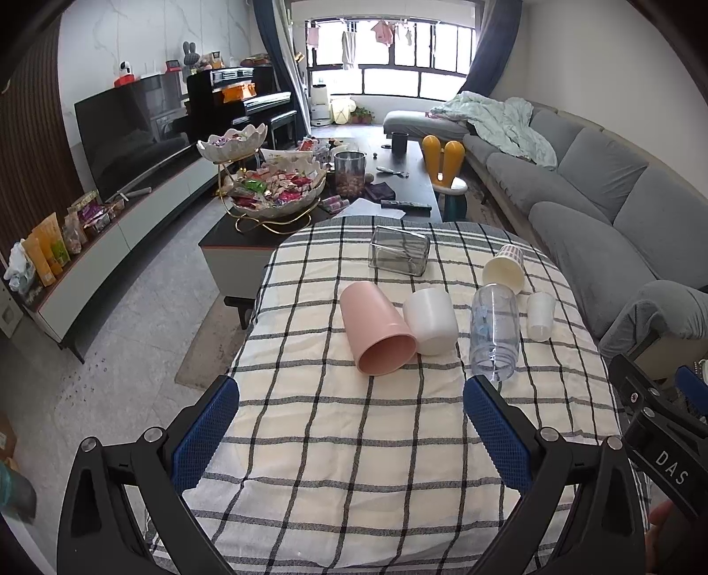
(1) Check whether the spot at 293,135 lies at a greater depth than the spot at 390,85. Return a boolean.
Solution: False
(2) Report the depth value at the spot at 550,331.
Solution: 32.3 centimeters.
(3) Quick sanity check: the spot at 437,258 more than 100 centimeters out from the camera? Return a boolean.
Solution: False
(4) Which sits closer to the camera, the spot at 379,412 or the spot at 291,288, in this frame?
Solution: The spot at 379,412.
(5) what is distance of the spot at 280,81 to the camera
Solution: 242.2 centimeters.
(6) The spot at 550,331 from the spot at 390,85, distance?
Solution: 479.7 centimeters.
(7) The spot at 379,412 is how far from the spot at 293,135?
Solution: 338.2 centimeters.
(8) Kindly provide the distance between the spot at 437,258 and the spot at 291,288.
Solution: 26.5 centimeters.
